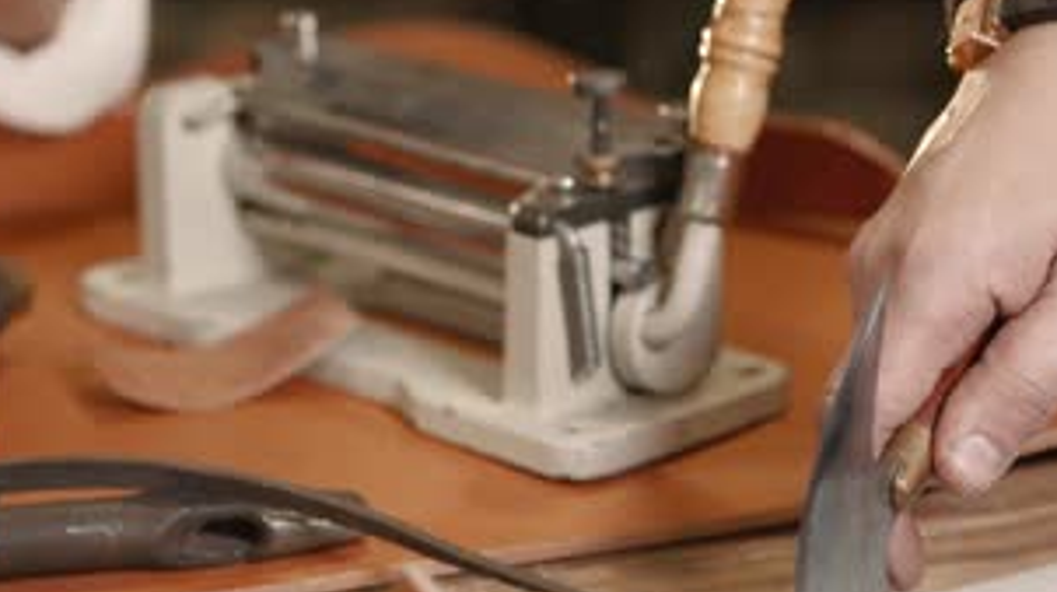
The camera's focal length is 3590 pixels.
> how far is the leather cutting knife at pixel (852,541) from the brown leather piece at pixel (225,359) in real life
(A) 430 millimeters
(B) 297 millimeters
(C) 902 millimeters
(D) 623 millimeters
B
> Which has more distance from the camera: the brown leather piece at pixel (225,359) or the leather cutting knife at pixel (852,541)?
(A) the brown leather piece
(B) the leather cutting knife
A
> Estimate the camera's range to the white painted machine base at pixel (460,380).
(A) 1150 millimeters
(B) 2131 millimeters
A
